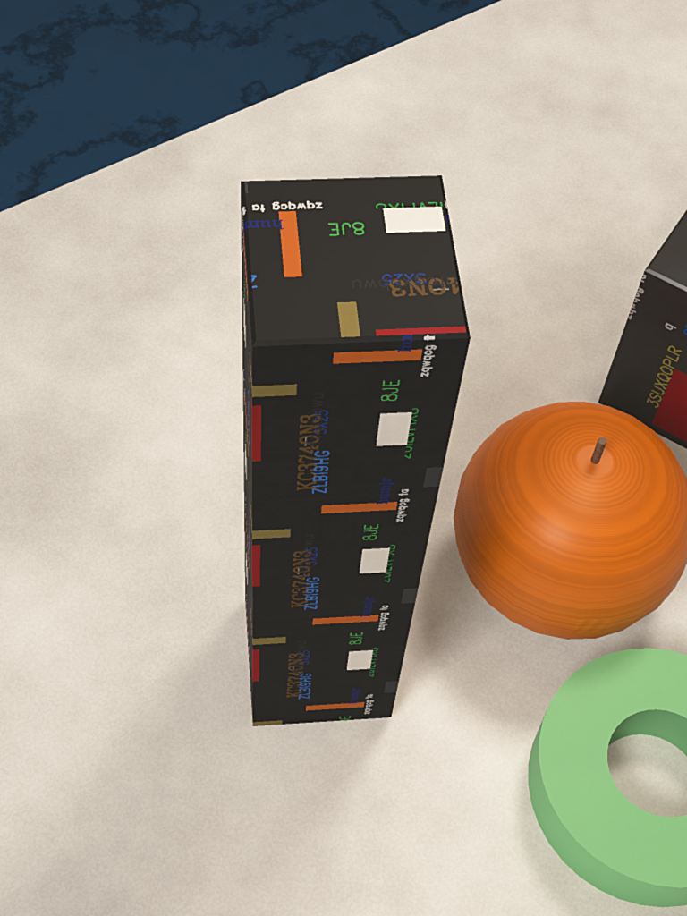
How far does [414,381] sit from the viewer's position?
27.9cm

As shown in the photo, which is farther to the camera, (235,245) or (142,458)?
(235,245)

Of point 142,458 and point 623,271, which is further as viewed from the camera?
point 623,271

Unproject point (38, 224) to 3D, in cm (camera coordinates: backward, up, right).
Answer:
(-52.4, 8.7, -11.3)

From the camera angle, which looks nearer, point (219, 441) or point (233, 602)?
point (233, 602)

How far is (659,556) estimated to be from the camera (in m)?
0.399

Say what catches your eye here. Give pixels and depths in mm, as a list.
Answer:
- box [342, 431]: 292 mm

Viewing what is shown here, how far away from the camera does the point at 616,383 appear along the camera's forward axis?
1.570 feet

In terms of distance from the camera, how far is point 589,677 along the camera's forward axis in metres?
0.414

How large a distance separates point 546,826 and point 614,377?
155mm

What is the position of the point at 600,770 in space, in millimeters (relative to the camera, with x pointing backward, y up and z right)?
(-399, -88, 73)

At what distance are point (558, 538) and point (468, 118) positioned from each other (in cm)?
23.5

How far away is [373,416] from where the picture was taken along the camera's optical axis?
288 mm

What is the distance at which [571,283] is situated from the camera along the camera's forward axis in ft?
1.712

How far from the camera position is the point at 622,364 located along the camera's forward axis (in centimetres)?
47.0

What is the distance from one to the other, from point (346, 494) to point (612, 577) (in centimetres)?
11.4

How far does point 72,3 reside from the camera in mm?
1801

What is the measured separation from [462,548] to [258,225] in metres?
0.167
